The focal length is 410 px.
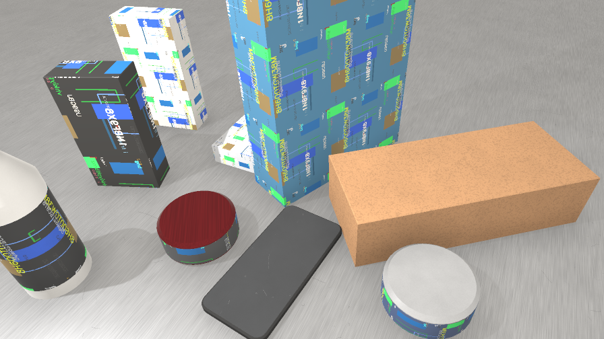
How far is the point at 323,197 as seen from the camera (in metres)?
0.502

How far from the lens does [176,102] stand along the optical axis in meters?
0.602

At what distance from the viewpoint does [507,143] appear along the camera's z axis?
0.459 metres

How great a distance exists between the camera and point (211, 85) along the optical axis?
735mm

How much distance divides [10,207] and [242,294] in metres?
0.212

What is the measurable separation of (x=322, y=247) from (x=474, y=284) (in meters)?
0.150

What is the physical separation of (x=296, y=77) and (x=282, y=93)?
2.1cm

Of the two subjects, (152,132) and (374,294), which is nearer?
(374,294)

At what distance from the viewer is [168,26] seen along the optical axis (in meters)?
0.523

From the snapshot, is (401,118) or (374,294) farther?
(401,118)

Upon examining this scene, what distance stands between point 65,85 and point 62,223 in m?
0.154

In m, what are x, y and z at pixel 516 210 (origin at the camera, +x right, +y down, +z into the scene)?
(0.218, 0.041, 0.415)

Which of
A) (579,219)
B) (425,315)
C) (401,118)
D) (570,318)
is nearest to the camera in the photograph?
(425,315)

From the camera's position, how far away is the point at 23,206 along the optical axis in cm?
34.7

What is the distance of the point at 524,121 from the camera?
0.604 meters

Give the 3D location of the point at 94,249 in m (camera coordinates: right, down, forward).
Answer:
(-0.233, 0.090, 0.457)

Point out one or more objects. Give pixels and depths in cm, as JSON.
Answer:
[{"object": "phone", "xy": [272, 273], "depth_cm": 41.1}, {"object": "can", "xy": [198, 227], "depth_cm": 42.7}, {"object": "box", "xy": [110, 122], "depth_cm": 46.7}]

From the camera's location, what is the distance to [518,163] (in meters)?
0.433
